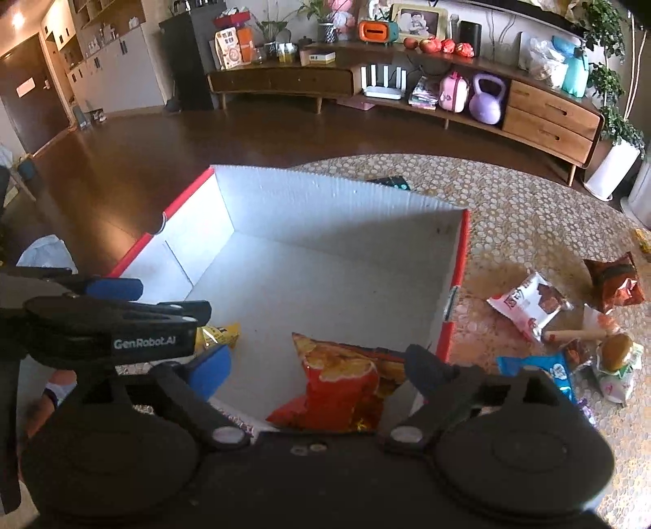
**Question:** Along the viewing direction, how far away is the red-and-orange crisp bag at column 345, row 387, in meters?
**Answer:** The red-and-orange crisp bag at column 345, row 387 sits about 0.19 meters away.

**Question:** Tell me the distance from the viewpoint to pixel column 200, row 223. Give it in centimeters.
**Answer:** About 33 centimeters from the camera.

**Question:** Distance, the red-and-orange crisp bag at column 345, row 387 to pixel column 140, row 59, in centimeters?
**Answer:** About 318 centimeters, straight-line.

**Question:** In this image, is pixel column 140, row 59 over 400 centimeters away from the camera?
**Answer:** no

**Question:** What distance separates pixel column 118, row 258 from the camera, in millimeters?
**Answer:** That's 1196 millimeters.

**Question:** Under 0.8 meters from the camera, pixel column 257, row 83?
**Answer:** no

